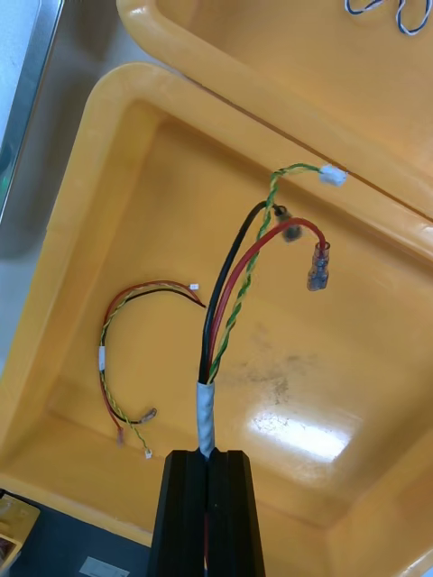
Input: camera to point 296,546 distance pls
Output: 325 mm
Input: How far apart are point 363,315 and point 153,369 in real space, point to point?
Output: 167 mm
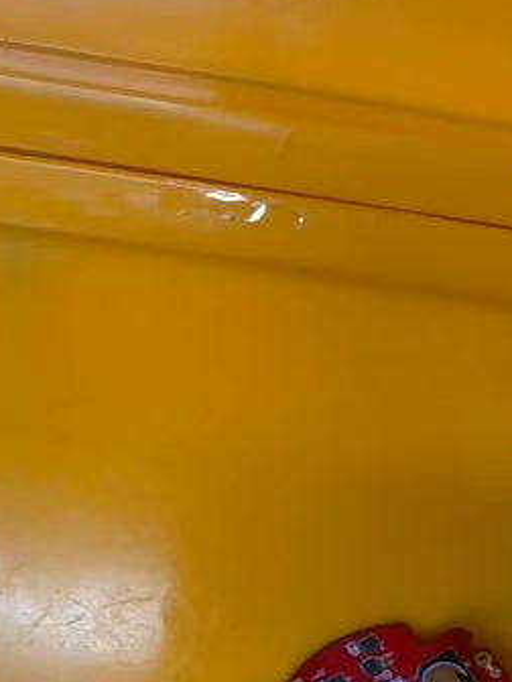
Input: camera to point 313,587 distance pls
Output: 271 mm
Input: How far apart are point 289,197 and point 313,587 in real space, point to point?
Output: 154 mm
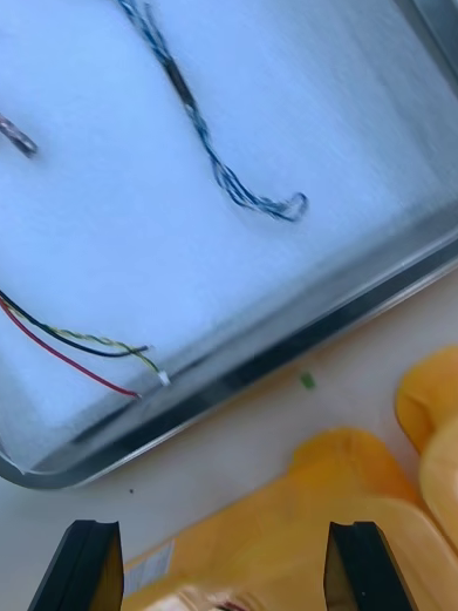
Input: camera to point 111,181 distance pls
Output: 200 mm
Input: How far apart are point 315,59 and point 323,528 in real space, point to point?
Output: 174 mm
